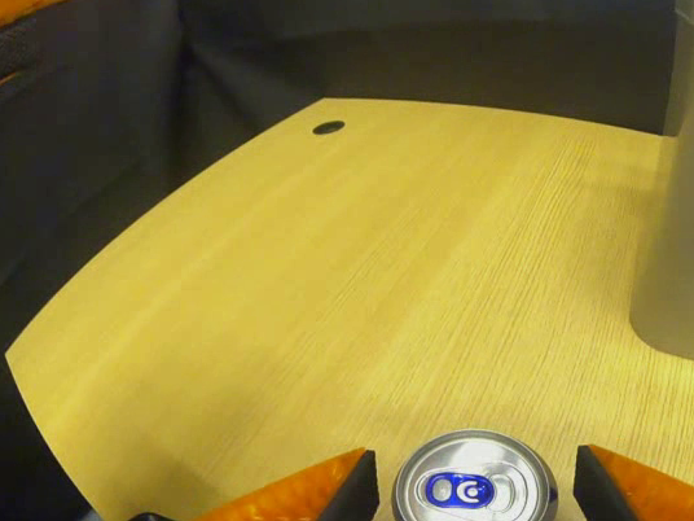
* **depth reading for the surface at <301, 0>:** 62 centimetres.
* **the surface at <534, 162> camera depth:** 45 centimetres.
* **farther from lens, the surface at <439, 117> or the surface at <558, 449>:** The surface at <439, 117>.
